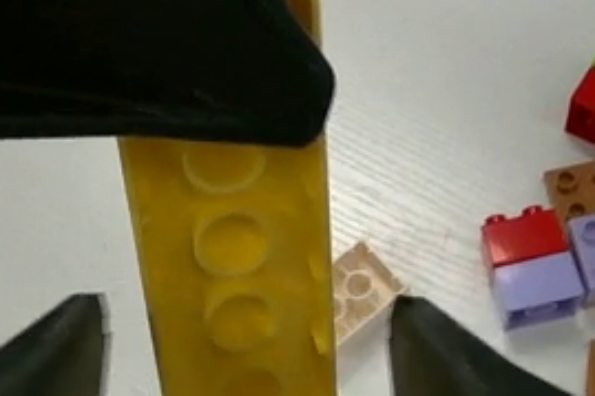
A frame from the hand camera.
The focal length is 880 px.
Is the lilac lego seen at (534, 293) narrower than a width of 0.018 metres?
No
Which way sideways should the lilac lego seen at (534, 293) move so that it sits halfway across the photo horizontally?
Left
